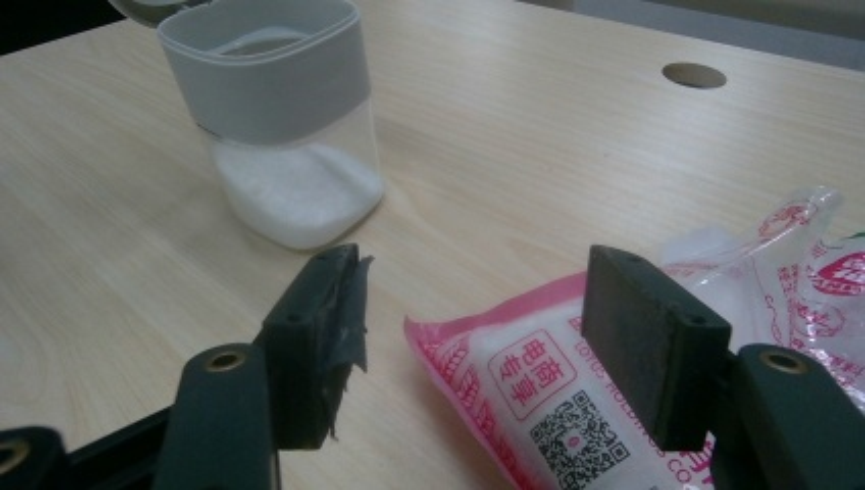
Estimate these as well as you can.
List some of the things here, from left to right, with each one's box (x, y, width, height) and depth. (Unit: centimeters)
1. clear plastic container: [112, 0, 272, 249]; 17.0 cm
2. pink and white bag: [404, 188, 461, 302]; 14.2 cm

